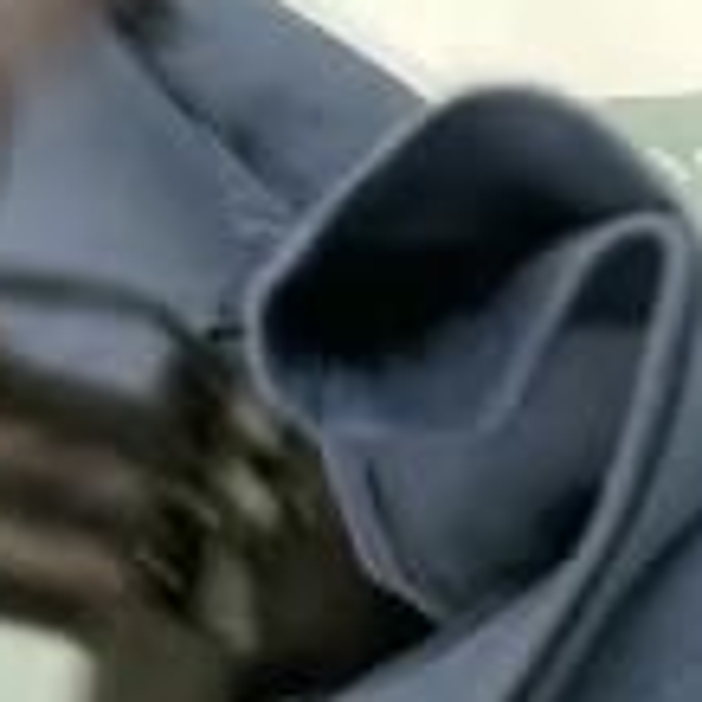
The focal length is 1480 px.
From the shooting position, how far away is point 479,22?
1.420 feet

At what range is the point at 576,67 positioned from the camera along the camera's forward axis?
41.7 cm

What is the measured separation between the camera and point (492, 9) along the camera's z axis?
431mm

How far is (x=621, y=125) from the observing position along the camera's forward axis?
411mm

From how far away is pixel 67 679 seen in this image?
509 mm

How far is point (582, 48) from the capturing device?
41.7 centimetres

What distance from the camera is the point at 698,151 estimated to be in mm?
400

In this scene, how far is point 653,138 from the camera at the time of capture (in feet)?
1.334
